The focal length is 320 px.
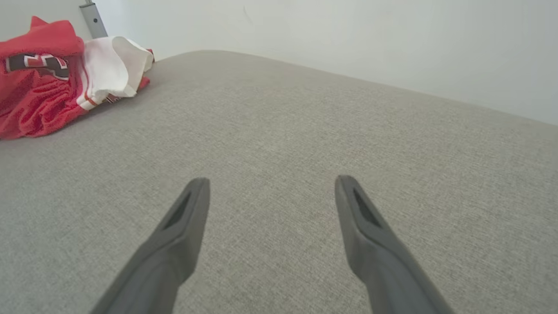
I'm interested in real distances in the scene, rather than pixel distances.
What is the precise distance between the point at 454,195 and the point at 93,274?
0.24 meters

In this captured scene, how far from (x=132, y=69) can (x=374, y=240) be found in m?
0.37

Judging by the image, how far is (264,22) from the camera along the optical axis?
657 millimetres

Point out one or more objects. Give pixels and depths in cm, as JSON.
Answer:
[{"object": "garment", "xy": [26, 89], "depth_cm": 34.5}]

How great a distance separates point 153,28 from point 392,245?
39.51 inches

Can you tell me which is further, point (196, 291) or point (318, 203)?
point (318, 203)

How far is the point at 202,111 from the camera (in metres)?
0.34

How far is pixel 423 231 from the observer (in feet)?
0.60

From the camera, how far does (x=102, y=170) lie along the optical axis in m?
0.28

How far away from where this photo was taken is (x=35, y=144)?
33.8 centimetres

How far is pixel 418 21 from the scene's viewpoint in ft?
1.55

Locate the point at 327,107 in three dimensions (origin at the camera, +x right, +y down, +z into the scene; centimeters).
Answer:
(4.9, -5.0, 31.9)

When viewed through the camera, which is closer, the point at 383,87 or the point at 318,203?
the point at 318,203

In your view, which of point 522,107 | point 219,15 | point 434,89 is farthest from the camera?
point 219,15

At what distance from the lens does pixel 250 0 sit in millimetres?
653

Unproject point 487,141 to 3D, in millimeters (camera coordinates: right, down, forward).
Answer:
(171, -13, 252)

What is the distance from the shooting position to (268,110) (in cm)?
32.3

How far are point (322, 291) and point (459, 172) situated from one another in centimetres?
13.7
